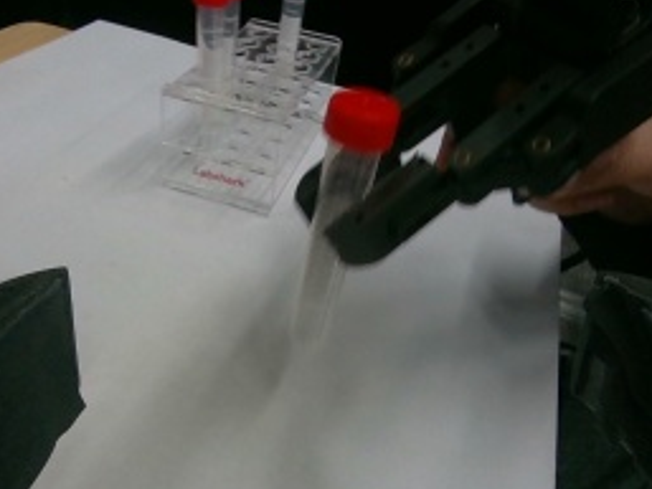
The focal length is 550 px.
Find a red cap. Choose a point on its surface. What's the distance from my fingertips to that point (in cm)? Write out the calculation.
Where the fingertips would meet: pixel (320, 311), depth ≈ 11.4 cm
Red cap: pixel (361, 120), depth ≈ 15.5 cm
Forward = object depth - fingertip depth = 15.5 - 11.4 = 4.1 cm
Right of the fingertips ≈ 1.5 cm
Down from the fingertips ≈ -5.1 cm
Distance = √(forward² + right² + down²) = √(4.1² + 1.5² + (-5.1)²) = 6.7 cm
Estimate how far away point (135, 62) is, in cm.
53.8
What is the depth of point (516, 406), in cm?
27.7
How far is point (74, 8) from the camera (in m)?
1.379
